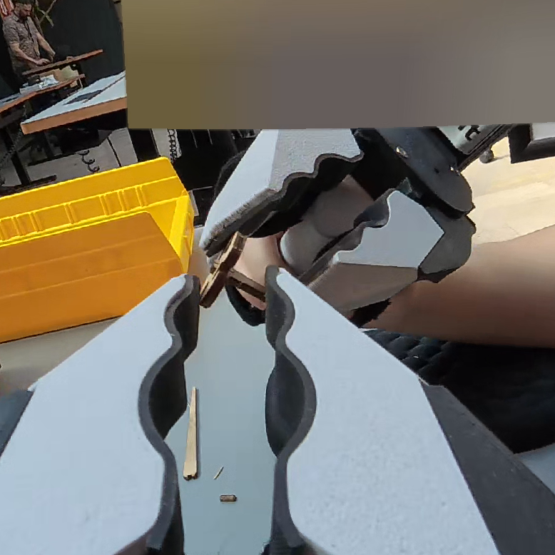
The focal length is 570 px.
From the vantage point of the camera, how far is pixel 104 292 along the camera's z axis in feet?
1.808

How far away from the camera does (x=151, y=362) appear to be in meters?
0.098

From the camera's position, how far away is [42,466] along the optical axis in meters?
0.076

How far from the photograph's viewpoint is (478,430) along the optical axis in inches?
3.44

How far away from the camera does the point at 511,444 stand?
314 mm

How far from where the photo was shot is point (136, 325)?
0.109m

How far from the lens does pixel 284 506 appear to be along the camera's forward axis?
73 millimetres

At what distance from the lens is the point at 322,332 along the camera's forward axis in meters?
0.109
